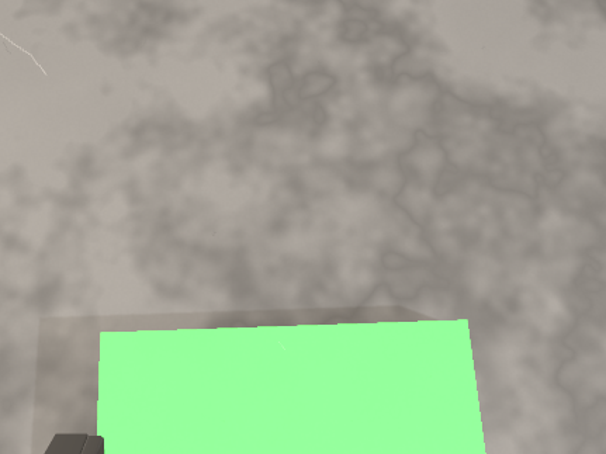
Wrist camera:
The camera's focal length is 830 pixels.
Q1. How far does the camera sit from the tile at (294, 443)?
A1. Roughly 19.3 cm.

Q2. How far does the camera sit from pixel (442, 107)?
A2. Roughly 23.4 cm.

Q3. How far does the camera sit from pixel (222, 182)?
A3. Roughly 22.2 cm.

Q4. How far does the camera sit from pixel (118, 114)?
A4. Roughly 22.6 cm.

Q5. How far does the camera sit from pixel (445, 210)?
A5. Roughly 22.4 cm.

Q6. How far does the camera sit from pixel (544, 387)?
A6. Roughly 21.0 cm.

